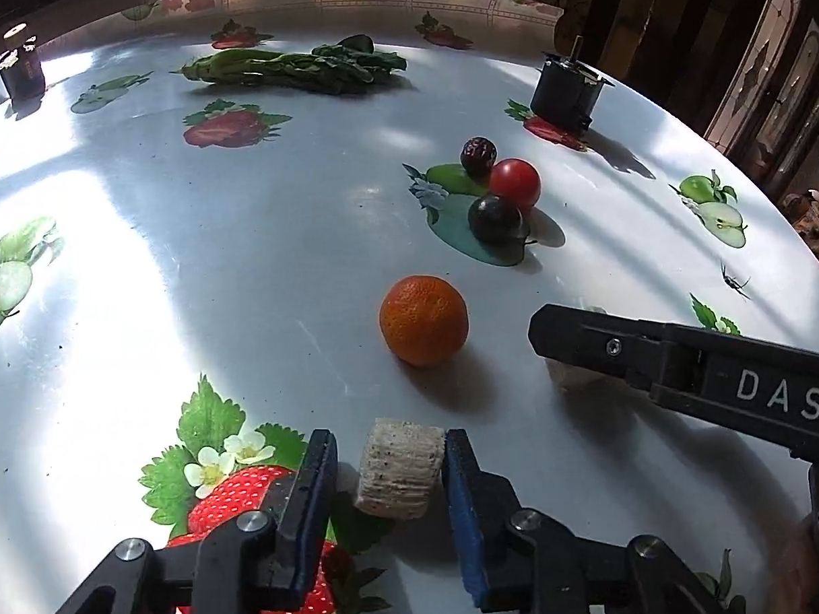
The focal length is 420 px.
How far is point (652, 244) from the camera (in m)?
0.230
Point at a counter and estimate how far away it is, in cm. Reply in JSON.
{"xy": [230, 257], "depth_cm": 16.9}
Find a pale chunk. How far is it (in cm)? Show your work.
Pixel: (400, 472)
Edges: (360, 464), (439, 477)
Size in the image = √((439 - 360)² + (477 - 464)²) = 80 px
Real size ≈ 2.2 cm
Depth = focal length × real size / size in the image = 420 × 2.2 / 80 = 11.6 cm
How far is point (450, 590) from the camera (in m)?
0.105
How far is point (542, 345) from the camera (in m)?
0.137
